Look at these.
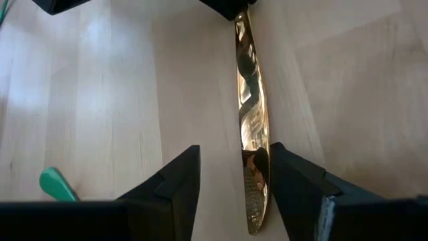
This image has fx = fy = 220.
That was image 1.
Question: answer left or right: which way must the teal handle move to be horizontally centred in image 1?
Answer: Right.

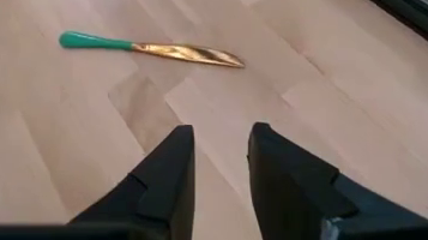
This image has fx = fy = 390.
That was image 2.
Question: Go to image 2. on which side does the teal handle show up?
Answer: Left.

